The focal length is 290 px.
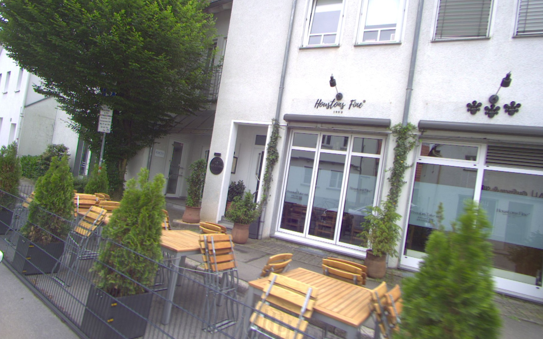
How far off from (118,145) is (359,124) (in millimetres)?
7586

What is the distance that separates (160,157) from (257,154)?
4064 millimetres

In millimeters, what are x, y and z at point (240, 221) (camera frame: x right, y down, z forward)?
(-682, 1116, 6417)

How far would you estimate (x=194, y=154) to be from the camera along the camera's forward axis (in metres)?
11.9

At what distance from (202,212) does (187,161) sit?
4099 millimetres

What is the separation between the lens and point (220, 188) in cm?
809

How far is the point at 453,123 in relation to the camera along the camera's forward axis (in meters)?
5.64

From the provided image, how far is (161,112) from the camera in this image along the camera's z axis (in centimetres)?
884

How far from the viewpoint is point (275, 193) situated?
7.37m

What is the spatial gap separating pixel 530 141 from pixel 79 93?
442 inches

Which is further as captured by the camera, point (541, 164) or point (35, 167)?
point (35, 167)

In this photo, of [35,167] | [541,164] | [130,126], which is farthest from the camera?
[35,167]

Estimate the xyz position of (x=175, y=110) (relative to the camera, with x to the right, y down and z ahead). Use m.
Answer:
(-2.85, -1.69, 8.76)

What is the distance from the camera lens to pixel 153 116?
922cm

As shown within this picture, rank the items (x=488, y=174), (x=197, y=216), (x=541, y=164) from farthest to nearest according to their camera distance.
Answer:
(x=197, y=216), (x=488, y=174), (x=541, y=164)

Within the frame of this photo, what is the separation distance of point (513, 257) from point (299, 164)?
30.8 feet

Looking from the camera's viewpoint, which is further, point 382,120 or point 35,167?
point 35,167

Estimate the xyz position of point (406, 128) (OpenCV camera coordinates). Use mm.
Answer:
(2833, -825, 6064)

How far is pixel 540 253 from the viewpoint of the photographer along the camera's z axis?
18.2ft

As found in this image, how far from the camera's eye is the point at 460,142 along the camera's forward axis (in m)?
5.93

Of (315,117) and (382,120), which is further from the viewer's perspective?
(315,117)

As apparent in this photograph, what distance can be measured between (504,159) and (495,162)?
18 centimetres

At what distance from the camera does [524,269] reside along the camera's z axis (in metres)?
5.62
